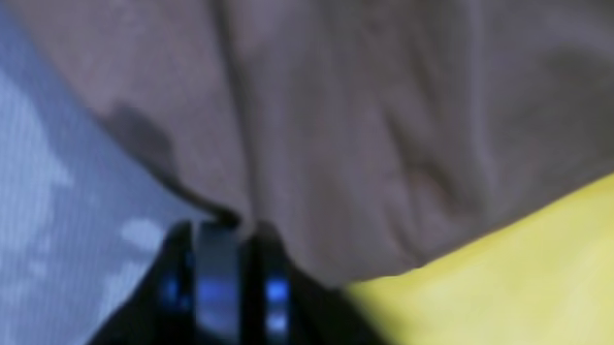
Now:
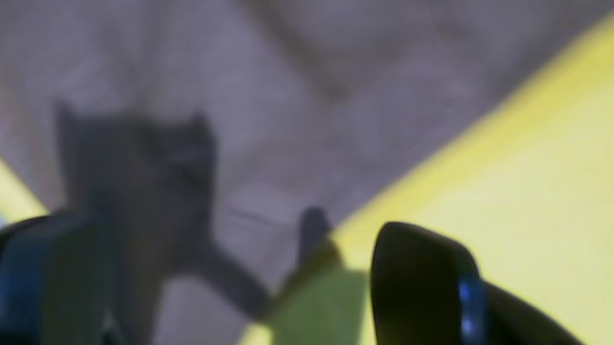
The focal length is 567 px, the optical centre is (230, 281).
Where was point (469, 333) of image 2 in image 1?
on the gripper
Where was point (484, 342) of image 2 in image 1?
on the gripper
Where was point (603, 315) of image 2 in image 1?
out of view
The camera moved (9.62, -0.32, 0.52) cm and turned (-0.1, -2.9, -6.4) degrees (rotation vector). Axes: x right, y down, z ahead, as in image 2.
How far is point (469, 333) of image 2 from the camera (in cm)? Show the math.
Same point in image 1: it moves with the camera, so can't triangulate
Depth by eye ≈ 7.7 cm
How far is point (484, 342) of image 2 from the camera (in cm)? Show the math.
Same point in image 1: it moves with the camera, so can't triangulate
Depth by eye ≈ 7.7 cm
